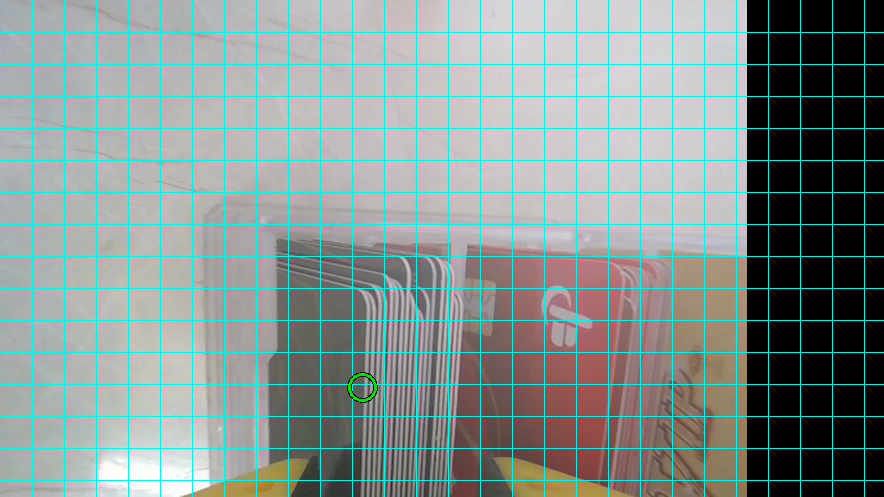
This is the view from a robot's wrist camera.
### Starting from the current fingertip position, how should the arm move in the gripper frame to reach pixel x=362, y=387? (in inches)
left: 0.2 inches; up: 1.0 inches; back: 0.1 inches

